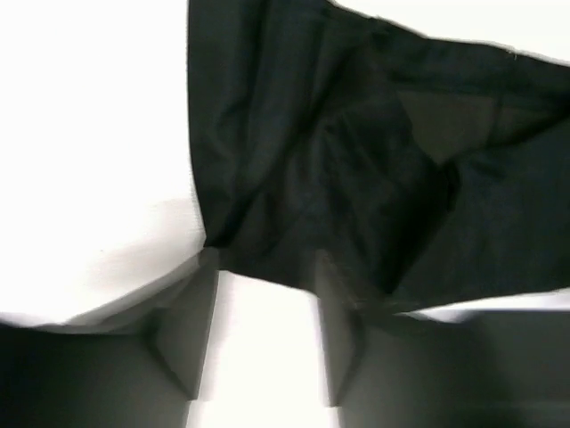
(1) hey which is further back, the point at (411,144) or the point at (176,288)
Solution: The point at (411,144).
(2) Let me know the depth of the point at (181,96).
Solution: 23.5 cm.
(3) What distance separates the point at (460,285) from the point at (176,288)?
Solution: 32.3 cm.
